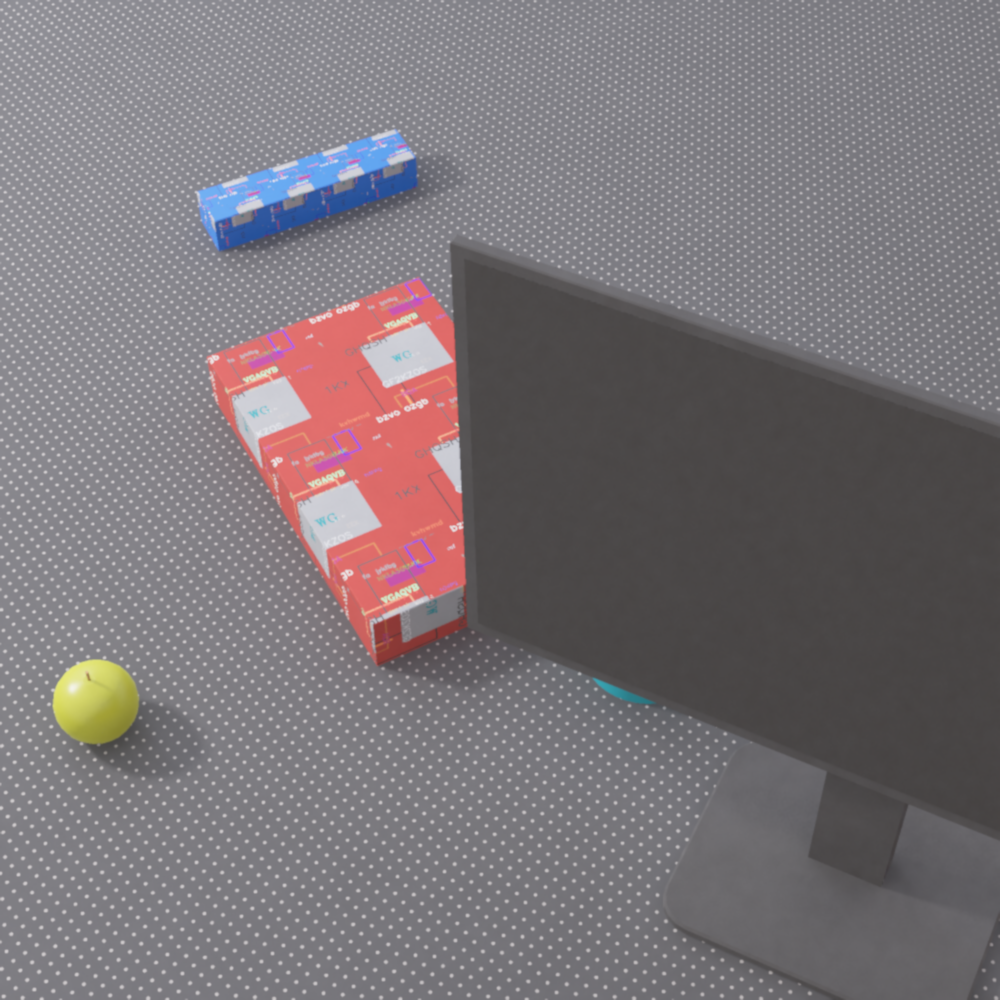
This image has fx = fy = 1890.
> Which is at a greater distance from the camera, the spot at pixel column 605, row 956 or the box seen at column 363, row 456?
The box seen at column 363, row 456.
> depth of the spot at pixel column 402, row 608
1.45 m.
> The spot at pixel column 334, row 154 is how far from the camera?
1.82 m.
